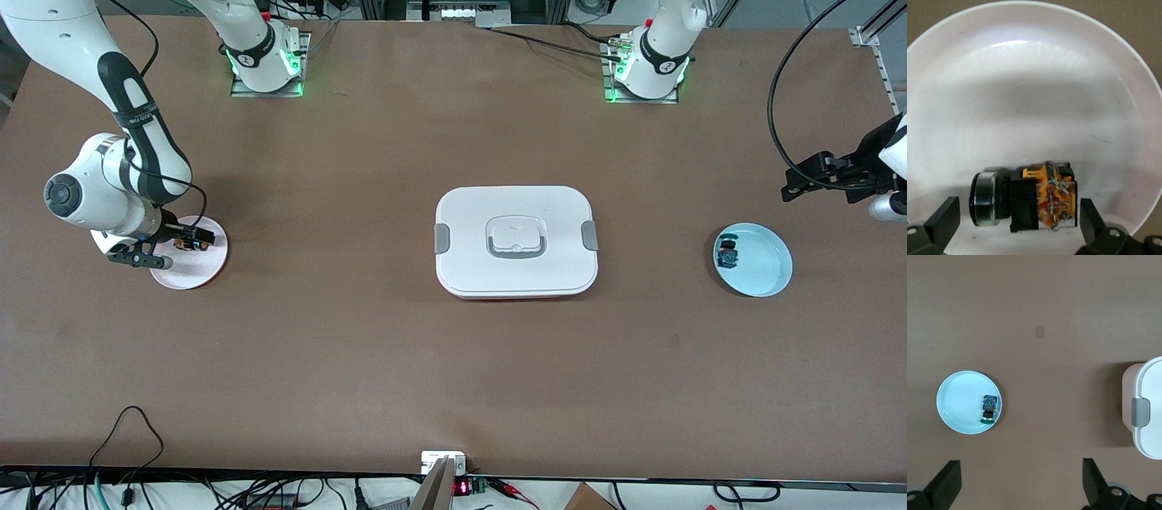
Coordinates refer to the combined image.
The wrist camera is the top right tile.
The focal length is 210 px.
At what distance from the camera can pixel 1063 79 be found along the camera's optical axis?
0.429 feet

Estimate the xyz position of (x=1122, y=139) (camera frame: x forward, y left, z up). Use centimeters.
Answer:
(13.9, -6.0, -0.8)

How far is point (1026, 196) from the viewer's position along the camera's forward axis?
124 millimetres

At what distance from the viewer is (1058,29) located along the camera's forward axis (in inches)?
4.58

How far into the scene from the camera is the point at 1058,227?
13.0 centimetres

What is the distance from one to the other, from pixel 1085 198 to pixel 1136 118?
2.73 inches

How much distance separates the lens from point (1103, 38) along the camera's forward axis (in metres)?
0.11

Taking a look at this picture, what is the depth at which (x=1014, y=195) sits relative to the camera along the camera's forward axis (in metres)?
0.12

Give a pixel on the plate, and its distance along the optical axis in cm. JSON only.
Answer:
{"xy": [1023, 79], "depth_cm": 13.2}

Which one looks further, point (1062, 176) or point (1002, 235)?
point (1002, 235)

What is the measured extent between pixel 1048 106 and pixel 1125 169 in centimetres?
7.0

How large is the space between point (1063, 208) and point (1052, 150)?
0.04m

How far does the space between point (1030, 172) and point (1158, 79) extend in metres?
0.10

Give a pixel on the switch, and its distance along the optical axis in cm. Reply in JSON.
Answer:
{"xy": [1026, 200], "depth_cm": 12.4}

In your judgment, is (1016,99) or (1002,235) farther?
(1002,235)

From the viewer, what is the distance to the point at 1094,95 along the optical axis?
13.3 centimetres

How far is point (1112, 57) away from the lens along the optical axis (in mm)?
117

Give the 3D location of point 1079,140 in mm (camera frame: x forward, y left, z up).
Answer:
(142, -31, -9)

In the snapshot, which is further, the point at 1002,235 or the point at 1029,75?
the point at 1002,235
